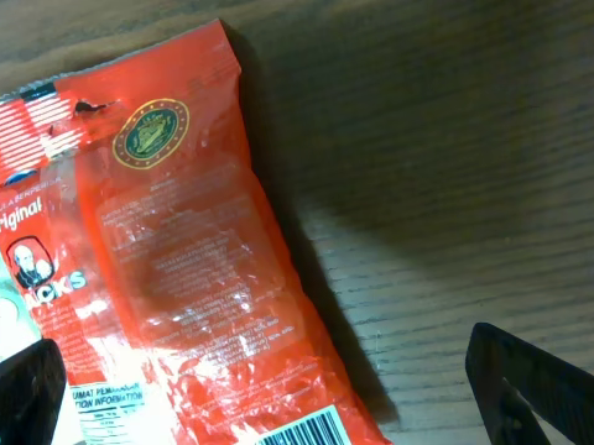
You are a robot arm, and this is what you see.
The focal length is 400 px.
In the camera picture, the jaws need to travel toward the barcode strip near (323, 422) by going down.
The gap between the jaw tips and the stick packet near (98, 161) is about 8.3 centimetres.
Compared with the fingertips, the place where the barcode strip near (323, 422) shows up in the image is lower.
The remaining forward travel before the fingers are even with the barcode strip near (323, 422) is 1.4 centimetres.
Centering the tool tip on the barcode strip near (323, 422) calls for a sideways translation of 2.1 centimetres right.
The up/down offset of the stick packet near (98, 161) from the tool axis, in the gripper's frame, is 3.4 centimetres up.
